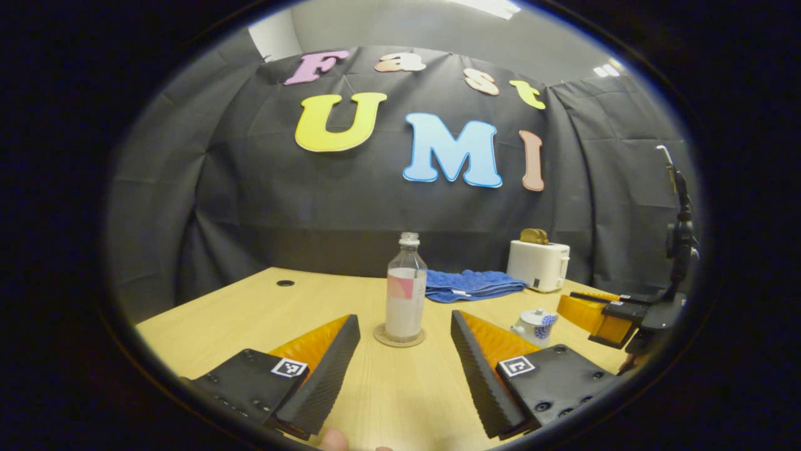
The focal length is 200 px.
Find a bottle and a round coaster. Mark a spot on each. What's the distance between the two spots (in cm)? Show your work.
Bottle: at (407, 268), depth ≈ 29.2 cm
Round coaster: at (379, 332), depth ≈ 31.9 cm
Gap across the image ≈ 15.6 cm
Depth gap = 31.9 - 29.2 = 2.7 cm
Total distance = √(gap across the image² + depth gap²) = √(15.6² + 2.7²) = 15.8 cm
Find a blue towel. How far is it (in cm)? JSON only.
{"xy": [471, 285], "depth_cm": 54.9}
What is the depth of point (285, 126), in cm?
61.1
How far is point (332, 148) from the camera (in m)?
0.638
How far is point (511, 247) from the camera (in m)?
0.684
